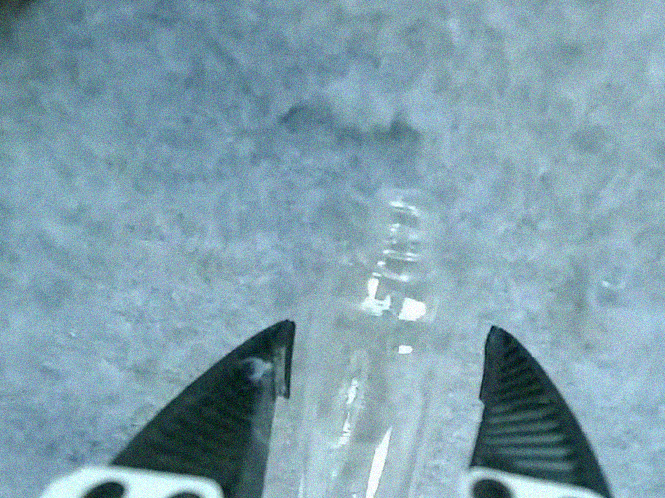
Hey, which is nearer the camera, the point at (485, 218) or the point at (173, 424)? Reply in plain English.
It's the point at (173, 424).

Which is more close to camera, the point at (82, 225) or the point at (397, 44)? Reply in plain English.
Pretty sure it's the point at (397, 44).

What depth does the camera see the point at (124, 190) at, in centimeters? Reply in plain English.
It's 14.2 cm away.

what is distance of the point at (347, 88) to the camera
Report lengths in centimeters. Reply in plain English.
12.5 cm, roughly.

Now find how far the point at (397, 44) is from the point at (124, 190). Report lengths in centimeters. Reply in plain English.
Close to 9.0 cm.

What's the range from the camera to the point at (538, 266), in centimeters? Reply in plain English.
The point at (538, 266) sits about 14.5 cm away.

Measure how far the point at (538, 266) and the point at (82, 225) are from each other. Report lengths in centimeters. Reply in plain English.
I'd say 14.2 cm.

